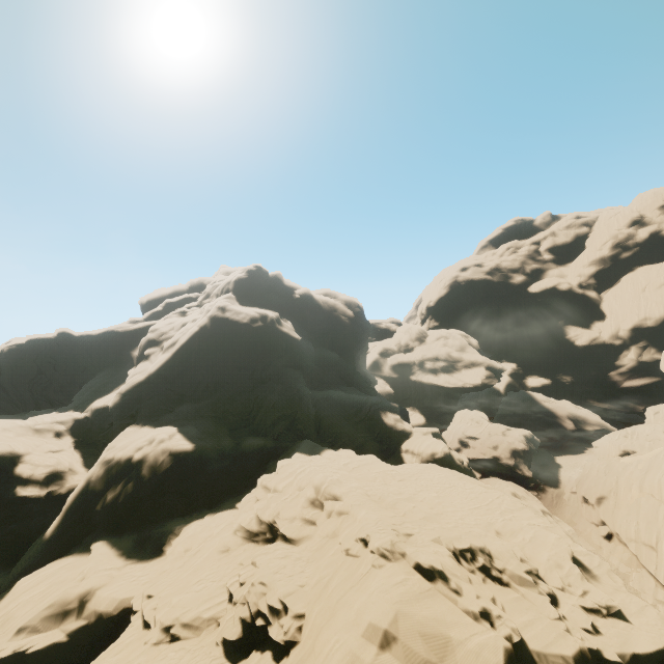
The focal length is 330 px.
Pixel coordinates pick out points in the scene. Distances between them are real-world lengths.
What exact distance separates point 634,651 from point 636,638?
4.18 ft

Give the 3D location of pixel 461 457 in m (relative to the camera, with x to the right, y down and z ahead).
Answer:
(16.60, 16.06, 42.66)

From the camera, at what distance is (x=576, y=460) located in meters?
58.8

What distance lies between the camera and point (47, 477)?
29.8 metres

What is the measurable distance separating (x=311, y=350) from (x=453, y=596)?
42677 mm

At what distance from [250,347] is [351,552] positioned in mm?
31051

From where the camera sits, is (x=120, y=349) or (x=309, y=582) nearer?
(x=309, y=582)

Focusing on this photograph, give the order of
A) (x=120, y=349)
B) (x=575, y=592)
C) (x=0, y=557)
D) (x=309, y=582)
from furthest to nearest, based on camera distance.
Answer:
(x=120, y=349)
(x=0, y=557)
(x=575, y=592)
(x=309, y=582)

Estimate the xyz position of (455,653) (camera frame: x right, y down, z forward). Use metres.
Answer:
(5.06, 13.12, 13.56)

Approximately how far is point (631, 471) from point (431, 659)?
46032mm

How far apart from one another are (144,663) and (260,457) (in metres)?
21.2

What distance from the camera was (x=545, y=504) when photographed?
156 feet

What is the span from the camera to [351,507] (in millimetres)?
22547

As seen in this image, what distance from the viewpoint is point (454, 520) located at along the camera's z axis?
944 inches

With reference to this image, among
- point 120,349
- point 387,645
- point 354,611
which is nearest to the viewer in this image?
point 387,645

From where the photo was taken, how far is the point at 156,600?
19.5m

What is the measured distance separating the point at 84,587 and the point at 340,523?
17.2 meters

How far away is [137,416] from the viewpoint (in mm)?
37281

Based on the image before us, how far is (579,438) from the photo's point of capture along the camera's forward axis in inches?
2670

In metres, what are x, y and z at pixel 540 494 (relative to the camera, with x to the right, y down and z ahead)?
(31.00, 24.19, 49.47)

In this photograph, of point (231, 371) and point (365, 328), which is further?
point (365, 328)

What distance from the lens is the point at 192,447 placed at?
106 ft

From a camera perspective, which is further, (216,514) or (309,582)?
(216,514)
